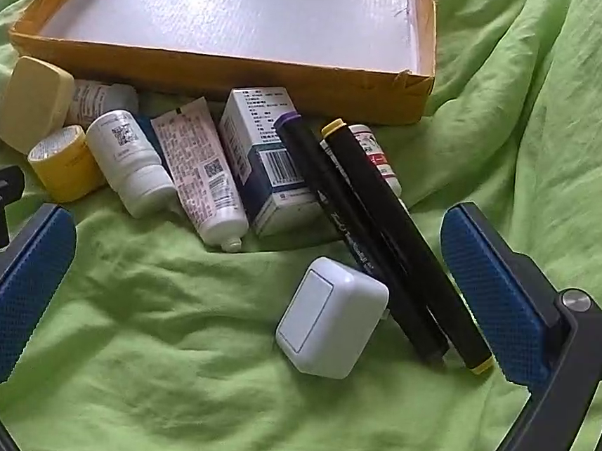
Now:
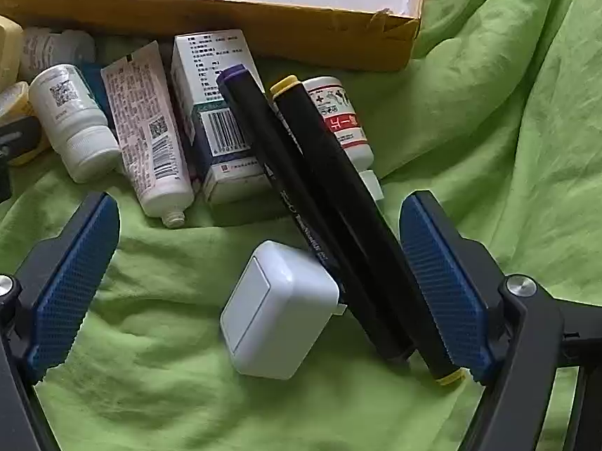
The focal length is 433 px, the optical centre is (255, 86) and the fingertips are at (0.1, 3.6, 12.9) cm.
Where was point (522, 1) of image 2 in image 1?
[512, 64]
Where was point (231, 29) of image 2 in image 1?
[275, 86]
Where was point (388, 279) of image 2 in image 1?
[428, 290]
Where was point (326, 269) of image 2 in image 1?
[375, 279]
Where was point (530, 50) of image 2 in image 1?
[520, 103]
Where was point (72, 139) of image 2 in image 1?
[133, 175]
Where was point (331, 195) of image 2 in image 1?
[376, 218]
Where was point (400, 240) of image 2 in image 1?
[440, 255]
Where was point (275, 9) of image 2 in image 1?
[313, 69]
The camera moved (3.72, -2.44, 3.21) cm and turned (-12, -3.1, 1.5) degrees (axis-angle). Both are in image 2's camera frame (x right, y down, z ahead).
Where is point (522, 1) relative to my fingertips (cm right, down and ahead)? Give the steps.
Same point in image 1: (512, 64)
Lens distortion: too large to triangulate
Depth by eye ≈ 20.4 cm
Right of the camera ≈ 14.8 cm
Down from the camera ≈ -4.7 cm
Offset = (right, down, depth) − fingertips = (14.8, -4.7, 20.4) − (0.1, 3.6, 12.9) = (14.7, -8.3, 7.5) cm
Would the fingertips close on that exact spot? no
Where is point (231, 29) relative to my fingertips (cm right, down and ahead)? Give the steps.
Same point in image 1: (275, 86)
Lens distortion: small
Corrected for the turn = (275, 86) rotated by (12, 3.1, -1.5) degrees = (298, -7)
Disparity in x = 298 − 231 = 67 px
Pixels from centre = 298 − 255 = 43 px
Depth = (focal length × move right − pixels from centre × move ahead) / disparity = (433 × 3.72 − 43 × 3.21) / 67 = (1610.76 − 138.03) / 67 = 1472.73 / 67 = 22.0 cm
Right of the camera = (x − centre x) × depth / focal length = (231 − 255) × 22.0 / 433 = -1.2 cm
Down from the camera = (y − centre y) × depth / focal length = (29 − 86) × 22.0 / 433 = -2.9 cm
Offset = (right, down, depth) − fingertips = (-1.2, -2.9, 22.0) − (0.1, 3.6, 12.9) = (-1.3, -6.5, 9.1) cm
Would the fingertips close on that exact spot? no
